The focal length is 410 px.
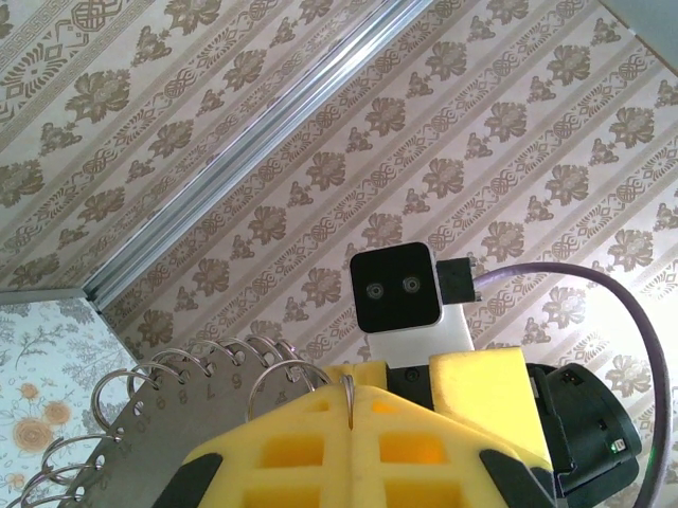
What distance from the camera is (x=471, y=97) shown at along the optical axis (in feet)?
2.217

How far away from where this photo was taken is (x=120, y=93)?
17.14 inches

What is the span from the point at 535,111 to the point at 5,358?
2.640 feet

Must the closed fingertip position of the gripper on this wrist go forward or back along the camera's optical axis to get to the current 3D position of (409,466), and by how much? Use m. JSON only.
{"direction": "back", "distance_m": 0.033}

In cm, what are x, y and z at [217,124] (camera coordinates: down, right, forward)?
(-19.3, -18.5, 61.0)

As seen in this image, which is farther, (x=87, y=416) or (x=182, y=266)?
(x=182, y=266)

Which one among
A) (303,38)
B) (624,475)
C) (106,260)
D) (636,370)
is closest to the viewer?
(624,475)

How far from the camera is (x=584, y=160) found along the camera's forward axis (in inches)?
25.73

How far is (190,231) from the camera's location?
0.721m

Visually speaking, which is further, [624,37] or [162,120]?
[624,37]

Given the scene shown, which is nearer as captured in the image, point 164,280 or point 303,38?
point 303,38

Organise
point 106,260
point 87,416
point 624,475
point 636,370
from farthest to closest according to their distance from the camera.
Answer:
point 106,260
point 636,370
point 87,416
point 624,475

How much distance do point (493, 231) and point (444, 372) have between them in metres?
0.606

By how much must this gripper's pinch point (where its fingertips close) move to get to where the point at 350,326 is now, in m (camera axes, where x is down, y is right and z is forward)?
(0.085, 0.011, 0.591)

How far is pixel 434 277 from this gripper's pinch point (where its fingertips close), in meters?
0.113

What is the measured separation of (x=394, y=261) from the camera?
20.1 centimetres

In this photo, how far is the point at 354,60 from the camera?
2.235ft

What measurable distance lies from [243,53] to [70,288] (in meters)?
0.478

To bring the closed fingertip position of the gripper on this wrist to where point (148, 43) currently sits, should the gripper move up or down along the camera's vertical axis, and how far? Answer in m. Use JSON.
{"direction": "up", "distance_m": 0.246}

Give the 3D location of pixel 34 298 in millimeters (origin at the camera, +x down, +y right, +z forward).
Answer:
(62, -433, 574)

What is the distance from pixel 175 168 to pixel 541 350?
2.091ft

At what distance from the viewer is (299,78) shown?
2.197 feet

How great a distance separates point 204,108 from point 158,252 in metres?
0.287

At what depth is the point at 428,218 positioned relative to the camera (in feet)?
2.221

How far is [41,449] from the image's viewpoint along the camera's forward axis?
424 millimetres

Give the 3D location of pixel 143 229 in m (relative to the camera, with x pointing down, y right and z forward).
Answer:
(-0.043, -0.338, 0.697)

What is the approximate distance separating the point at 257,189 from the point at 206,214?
0.102 meters
